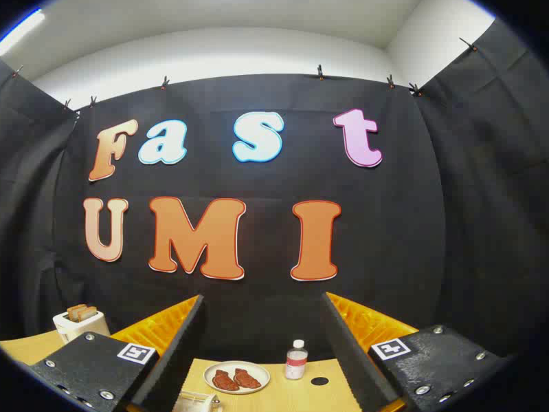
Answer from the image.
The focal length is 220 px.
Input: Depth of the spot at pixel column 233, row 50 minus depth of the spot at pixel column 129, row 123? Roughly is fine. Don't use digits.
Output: One hundred sixty-one millimetres.
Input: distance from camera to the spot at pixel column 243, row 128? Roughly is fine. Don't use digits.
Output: Seven hundred seventy-three millimetres.
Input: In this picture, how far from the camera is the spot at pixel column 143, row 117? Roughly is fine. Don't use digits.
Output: Eight hundred three millimetres.
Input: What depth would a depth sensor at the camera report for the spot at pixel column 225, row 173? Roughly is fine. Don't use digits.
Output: Seven hundred thirty-four millimetres.
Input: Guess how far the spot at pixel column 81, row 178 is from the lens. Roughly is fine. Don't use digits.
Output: Seven hundred fifty-seven millimetres.
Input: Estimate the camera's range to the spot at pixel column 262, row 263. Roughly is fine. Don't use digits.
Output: Six hundred seventy-seven millimetres.
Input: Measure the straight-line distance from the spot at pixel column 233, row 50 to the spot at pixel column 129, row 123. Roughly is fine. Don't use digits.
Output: Seven hundred thirty-nine millimetres.
